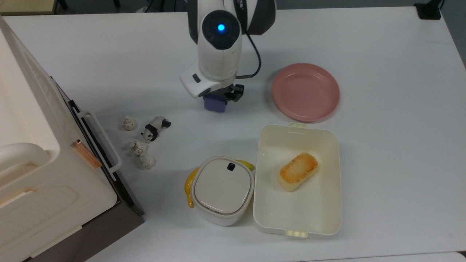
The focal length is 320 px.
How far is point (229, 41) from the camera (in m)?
0.579
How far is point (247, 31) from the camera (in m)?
0.673
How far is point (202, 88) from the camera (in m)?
0.703
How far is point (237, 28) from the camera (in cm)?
58.2
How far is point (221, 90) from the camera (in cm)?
76.9
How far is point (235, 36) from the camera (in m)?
0.581
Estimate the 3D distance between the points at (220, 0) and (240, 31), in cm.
8.7
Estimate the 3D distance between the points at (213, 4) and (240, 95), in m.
0.273
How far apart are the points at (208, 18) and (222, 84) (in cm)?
17.1
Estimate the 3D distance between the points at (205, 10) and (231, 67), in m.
0.118
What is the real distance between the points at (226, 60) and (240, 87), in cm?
22.2
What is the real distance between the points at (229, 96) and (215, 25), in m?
0.311
